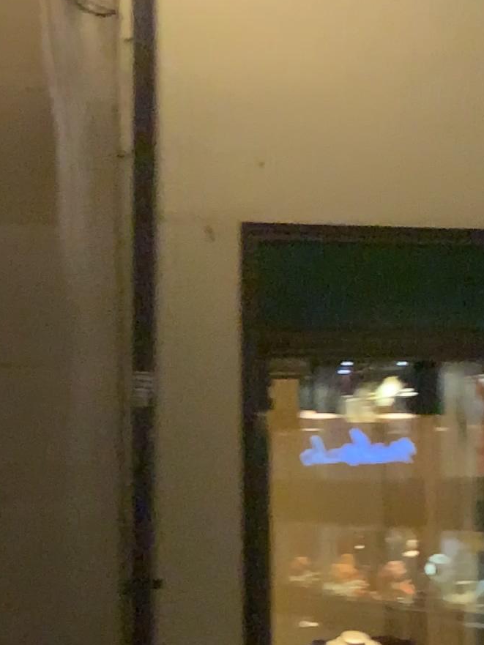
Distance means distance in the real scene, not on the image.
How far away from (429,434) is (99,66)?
6.78ft

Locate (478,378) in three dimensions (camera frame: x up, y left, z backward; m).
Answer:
(-0.21, -0.84, -4.25)

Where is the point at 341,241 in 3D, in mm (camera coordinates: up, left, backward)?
(269, -335, -4068)

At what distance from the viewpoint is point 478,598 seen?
4793 millimetres

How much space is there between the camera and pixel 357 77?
13.6 feet

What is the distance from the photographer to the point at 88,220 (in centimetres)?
375

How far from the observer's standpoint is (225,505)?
3829 mm

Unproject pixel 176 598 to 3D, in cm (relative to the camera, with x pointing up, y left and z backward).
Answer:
(-90, 21, -375)

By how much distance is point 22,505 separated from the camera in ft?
11.5

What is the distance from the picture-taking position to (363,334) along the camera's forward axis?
4.07 m

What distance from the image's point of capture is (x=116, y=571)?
11.7 feet

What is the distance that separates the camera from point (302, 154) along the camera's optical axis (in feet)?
13.4

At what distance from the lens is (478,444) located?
4.87 meters
